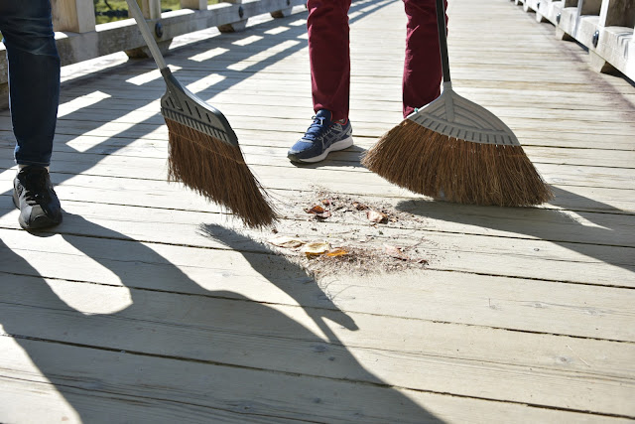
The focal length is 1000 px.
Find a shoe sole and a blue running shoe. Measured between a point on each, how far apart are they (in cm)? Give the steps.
Shoe sole: at (325, 152), depth ≈ 339.5 cm
Blue running shoe: at (321, 139), depth ≈ 336.7 cm
Offset across the image ≈ 4.4 cm
Depth offset = 339.5 − 336.7 = 2.8 cm
Distance = √(offset across the image² + depth offset²) = √(4.4² + 2.8²) = 5.2 cm
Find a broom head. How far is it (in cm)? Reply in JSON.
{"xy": [457, 156], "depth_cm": 292.0}
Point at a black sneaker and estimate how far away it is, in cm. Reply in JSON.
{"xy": [36, 199], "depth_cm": 281.1}
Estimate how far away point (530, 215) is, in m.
2.92
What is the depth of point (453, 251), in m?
2.71
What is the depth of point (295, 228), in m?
2.83
